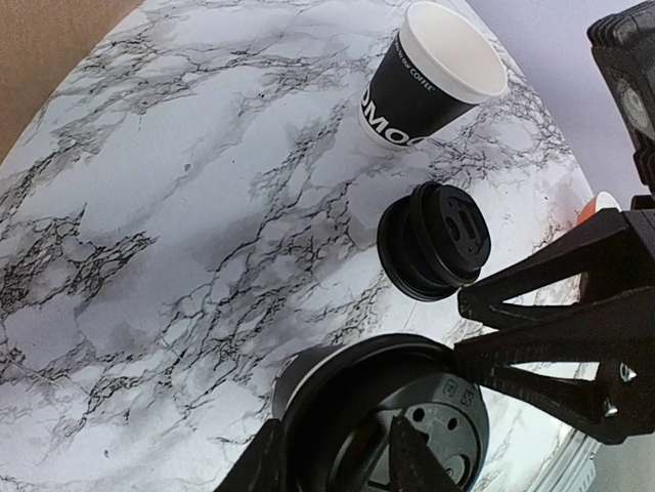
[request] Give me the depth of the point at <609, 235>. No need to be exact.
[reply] 4 in
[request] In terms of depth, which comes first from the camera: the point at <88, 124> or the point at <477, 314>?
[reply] the point at <477, 314>
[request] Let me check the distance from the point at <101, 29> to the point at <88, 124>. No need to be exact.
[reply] 4 in
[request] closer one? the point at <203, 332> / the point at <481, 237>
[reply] the point at <203, 332>
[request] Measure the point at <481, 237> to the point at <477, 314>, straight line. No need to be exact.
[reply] 6 in
